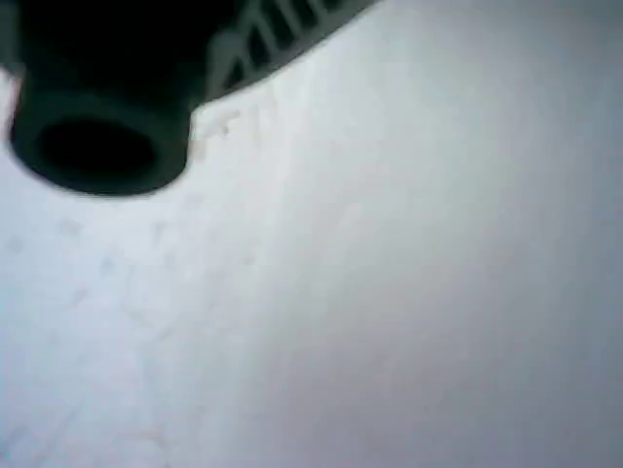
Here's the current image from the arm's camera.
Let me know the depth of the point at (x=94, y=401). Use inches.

Approximately 9.2 inches.

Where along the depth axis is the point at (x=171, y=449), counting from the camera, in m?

Roughly 0.237 meters from the viewpoint.

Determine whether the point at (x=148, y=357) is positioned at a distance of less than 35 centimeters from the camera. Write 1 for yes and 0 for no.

1

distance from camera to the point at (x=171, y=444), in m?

0.237 meters.

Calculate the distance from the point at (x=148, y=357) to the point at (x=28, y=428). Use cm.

About 7.0 centimeters.

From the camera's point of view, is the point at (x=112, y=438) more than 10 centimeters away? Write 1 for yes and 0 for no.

1

